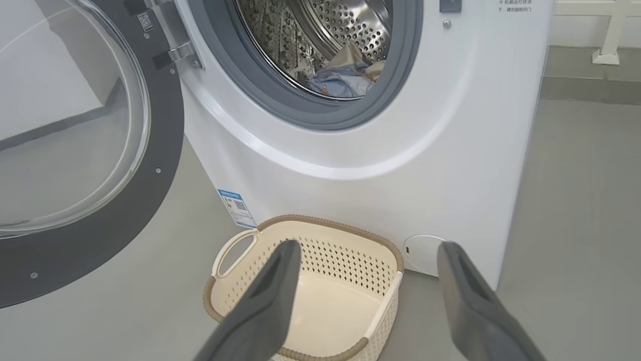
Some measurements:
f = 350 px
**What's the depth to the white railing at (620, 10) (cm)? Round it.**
Maybe 96 centimetres.

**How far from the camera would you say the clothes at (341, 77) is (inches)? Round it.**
That's 25 inches.

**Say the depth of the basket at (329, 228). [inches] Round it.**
That's 24 inches.

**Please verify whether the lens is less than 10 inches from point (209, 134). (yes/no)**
no

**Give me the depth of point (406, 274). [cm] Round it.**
I'd estimate 65 centimetres.

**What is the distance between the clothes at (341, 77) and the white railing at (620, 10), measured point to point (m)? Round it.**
The distance is about 0.95 metres.

